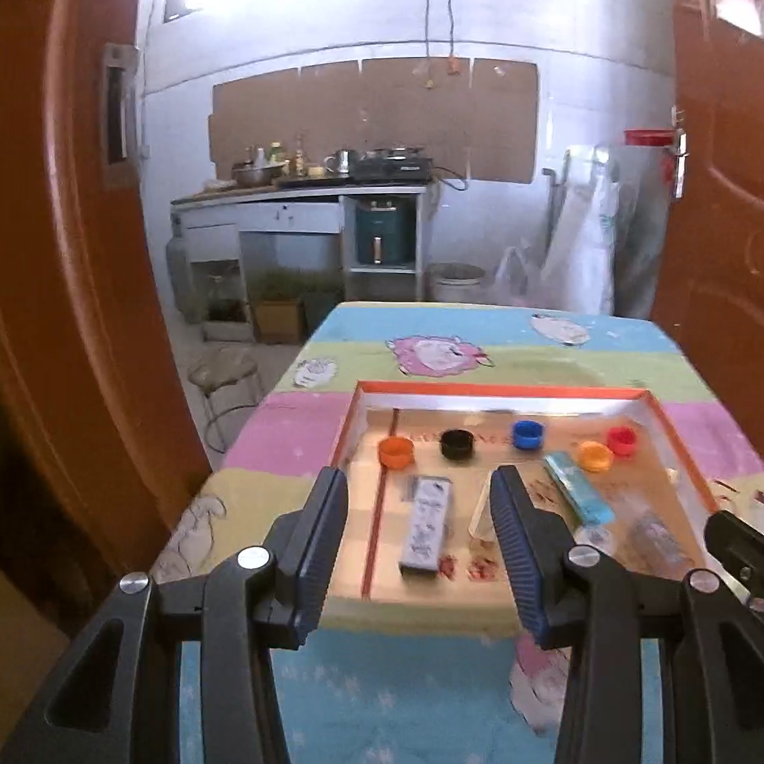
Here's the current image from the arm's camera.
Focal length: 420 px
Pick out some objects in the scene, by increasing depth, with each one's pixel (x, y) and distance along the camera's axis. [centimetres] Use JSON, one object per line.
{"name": "clear plastic bottle", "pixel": [647, 533], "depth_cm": 24.8}
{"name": "white rectangular box", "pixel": [424, 541], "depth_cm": 26.1}
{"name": "teal rectangular box", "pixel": [589, 506], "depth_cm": 26.9}
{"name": "orange bottle cap", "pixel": [593, 456], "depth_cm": 33.0}
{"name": "orange bottle cap", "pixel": [394, 452], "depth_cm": 33.8}
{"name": "black bottle cap", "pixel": [456, 445], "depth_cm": 34.9}
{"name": "red bottle cap", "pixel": [621, 440], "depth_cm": 35.7}
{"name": "blue bottle cap", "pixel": [527, 434], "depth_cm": 36.8}
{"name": "shallow tray with orange rim", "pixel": [392, 434], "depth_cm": 37.9}
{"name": "metal stool", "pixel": [218, 366], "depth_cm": 124.5}
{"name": "black gas stove", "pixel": [409, 165], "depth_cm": 150.0}
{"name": "white bucket", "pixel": [449, 283], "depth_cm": 186.7}

